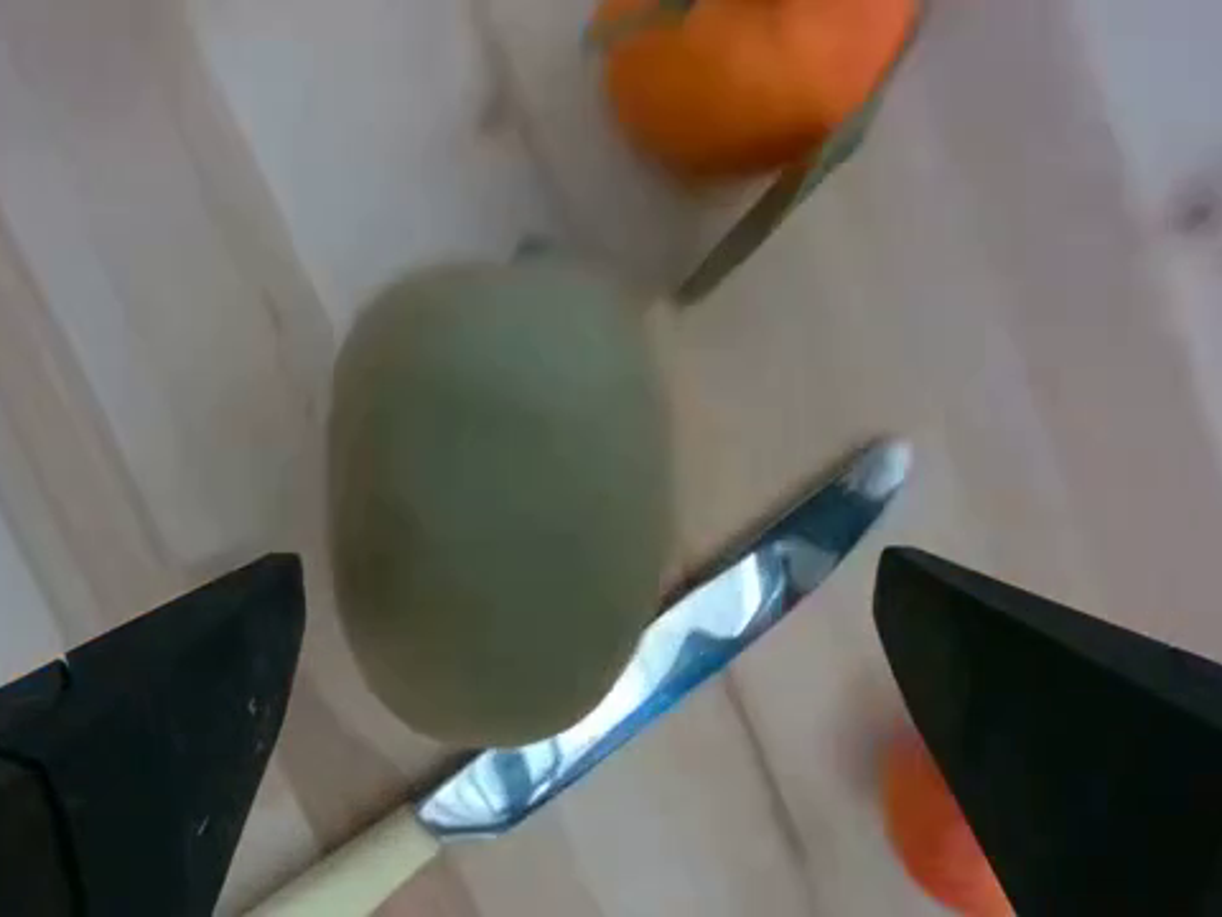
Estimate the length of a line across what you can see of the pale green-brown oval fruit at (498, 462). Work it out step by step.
Real size ≈ 6.5 cm
Edge pixels: (487, 264), (515, 744)
Size in the image = √((515 - 487)² + (744 - 264)²) = 481 px
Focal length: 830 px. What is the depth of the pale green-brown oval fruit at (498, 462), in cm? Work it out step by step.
Distance = focal length × real size / size in the image = 830 × 6.5 / 481 = 11.2 cm
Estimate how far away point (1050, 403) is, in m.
0.14
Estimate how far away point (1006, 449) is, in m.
0.14
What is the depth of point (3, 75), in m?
0.14
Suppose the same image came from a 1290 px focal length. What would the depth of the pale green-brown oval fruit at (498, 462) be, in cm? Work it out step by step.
Distance = focal length × real size / size in the image = 1290 × 6.5 / 481 = 17.4 cm
